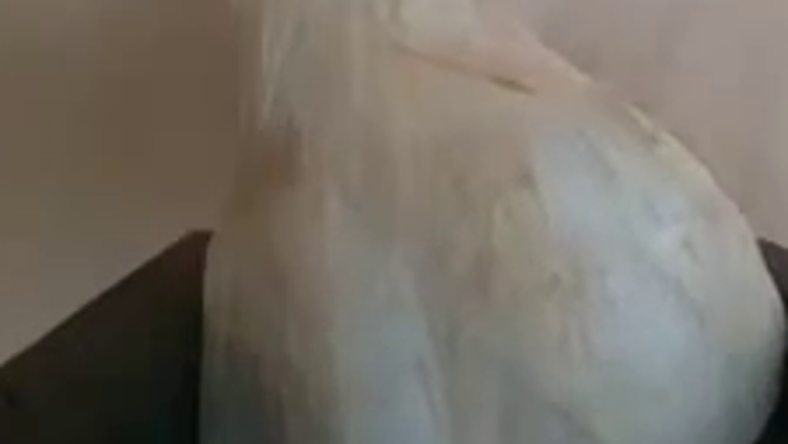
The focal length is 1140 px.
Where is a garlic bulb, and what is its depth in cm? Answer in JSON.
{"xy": [481, 375], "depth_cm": 7.8}
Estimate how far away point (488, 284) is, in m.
0.079
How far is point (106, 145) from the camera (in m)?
0.132
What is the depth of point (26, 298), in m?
0.133
